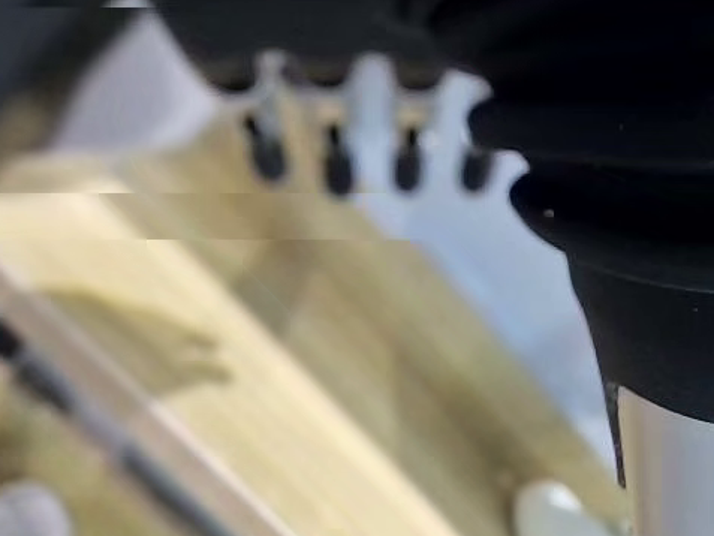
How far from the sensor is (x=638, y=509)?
107 mm

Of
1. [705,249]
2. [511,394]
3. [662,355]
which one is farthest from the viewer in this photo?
[511,394]

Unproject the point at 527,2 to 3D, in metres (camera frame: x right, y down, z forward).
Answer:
(0.022, -0.035, 0.060)

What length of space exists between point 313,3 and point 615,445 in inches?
4.60

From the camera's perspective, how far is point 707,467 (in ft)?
0.291

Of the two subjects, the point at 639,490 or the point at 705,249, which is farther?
the point at 639,490

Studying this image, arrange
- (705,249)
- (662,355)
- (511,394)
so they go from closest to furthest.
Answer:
(705,249)
(662,355)
(511,394)

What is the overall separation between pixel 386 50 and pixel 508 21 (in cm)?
3.7

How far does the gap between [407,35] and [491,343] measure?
0.511 metres

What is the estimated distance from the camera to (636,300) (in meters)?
0.082

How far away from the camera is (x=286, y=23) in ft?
0.293

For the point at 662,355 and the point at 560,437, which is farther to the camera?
the point at 560,437

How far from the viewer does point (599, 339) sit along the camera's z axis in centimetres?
9.5

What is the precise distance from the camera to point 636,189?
0.225 feet

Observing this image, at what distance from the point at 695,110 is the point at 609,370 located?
0.061 m

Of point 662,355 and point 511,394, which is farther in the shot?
point 511,394

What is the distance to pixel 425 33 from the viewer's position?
0.078m

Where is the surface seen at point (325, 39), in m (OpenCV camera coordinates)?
(-0.006, -0.044, 0.091)

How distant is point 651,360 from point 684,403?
0.034 feet

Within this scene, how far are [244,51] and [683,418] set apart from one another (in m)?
0.115

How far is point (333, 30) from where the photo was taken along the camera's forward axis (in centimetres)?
8.8

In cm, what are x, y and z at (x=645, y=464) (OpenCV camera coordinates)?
(6.4, 4.4, 9.9)

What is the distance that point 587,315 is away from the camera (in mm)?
95
